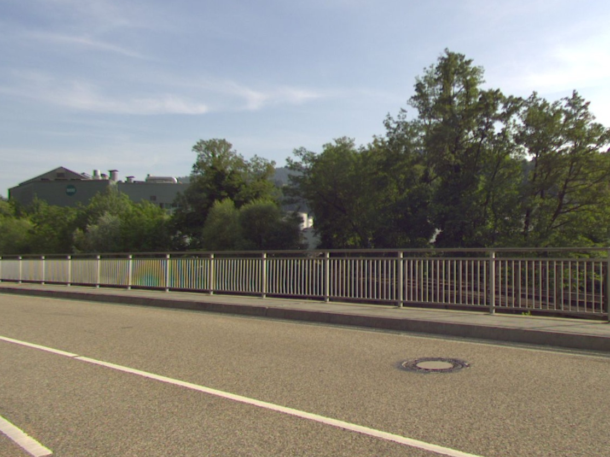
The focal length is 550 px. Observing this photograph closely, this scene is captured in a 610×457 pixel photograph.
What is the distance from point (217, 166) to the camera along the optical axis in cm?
6139

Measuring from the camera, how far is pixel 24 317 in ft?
45.8

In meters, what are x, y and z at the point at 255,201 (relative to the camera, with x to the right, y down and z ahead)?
(-5.09, -2.79, 60.33)

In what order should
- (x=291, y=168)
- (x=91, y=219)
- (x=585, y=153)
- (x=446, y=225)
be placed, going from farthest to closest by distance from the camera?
(x=91, y=219), (x=291, y=168), (x=446, y=225), (x=585, y=153)

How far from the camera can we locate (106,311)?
47.9ft

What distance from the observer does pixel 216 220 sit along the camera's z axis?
5557 cm

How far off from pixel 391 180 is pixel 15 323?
36583mm

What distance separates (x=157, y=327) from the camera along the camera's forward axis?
11404mm

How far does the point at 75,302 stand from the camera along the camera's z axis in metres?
18.1

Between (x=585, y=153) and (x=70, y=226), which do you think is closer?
(x=585, y=153)

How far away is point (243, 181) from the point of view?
6728 centimetres

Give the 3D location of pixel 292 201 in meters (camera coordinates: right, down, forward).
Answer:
(-0.96, -2.22, 47.89)

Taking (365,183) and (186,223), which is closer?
(365,183)

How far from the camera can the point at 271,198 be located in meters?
63.4

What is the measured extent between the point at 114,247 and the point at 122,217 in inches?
316

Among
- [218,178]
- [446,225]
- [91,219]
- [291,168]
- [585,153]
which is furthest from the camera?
[91,219]

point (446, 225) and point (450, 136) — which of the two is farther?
point (446, 225)

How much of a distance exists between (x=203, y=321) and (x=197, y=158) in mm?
54951

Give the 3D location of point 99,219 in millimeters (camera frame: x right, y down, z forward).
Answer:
(-23866, -991, 68664)

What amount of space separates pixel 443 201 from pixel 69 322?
3721 cm

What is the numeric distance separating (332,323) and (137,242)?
56.6 meters

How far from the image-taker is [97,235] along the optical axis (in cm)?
6514

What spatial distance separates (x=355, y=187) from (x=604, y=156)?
24.2m
